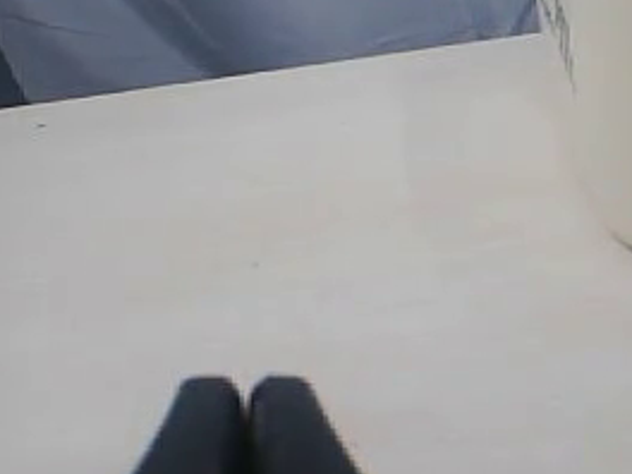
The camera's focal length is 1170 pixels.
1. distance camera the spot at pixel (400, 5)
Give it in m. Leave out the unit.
0.864
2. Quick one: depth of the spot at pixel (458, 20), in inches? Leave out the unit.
34.1
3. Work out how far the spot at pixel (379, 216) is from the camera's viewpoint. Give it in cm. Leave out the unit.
54.1
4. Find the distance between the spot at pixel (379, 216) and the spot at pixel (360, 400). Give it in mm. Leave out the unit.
125
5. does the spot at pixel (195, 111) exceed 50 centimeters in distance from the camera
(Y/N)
Y
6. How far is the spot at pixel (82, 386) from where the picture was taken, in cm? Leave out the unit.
46.5
